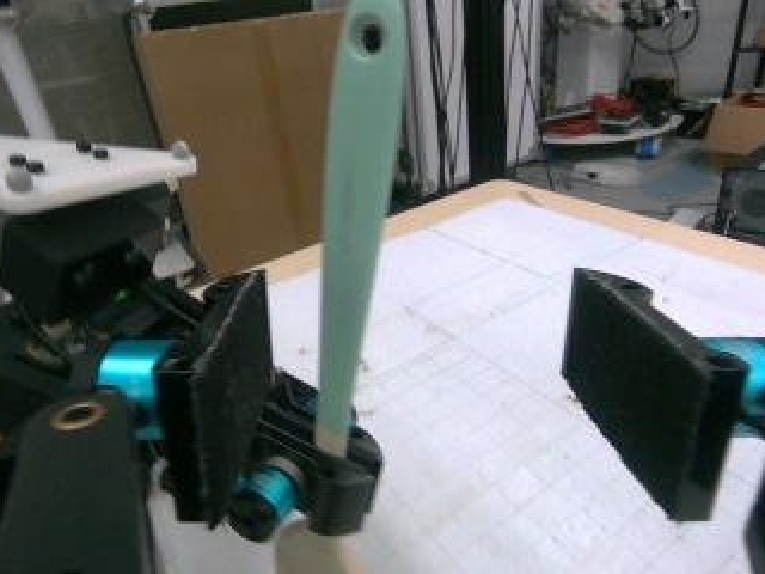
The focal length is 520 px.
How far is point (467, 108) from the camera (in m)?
1.424
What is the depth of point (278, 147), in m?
1.806
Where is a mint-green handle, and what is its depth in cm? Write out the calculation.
Pixel: (364, 125)
Opposite edges: (325, 224), (382, 229)
Span in pixels = sqrt((382 - 325)^2 + (229 - 224)^2) = 57 px
True span ≈ 1.2 cm
Depth = focal length * true span / span in pixels = 520 * 1.2 / 57 = 10.9 cm
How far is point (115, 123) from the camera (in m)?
2.144
